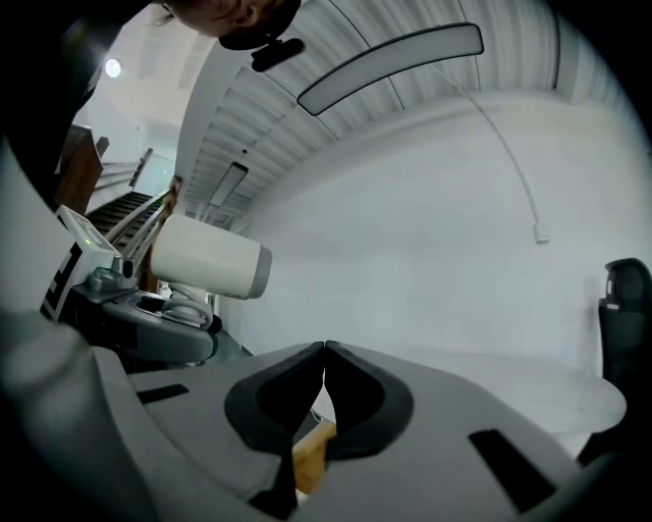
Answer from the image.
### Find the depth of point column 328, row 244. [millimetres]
1311 mm or so.

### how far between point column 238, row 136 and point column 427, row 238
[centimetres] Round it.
~230 cm

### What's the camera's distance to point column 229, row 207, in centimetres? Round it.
Its depth is about 292 cm.

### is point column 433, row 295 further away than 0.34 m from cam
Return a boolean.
true

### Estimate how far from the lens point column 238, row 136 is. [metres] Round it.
I'd estimate 1.45 m.

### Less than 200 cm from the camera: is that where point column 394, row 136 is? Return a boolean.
true

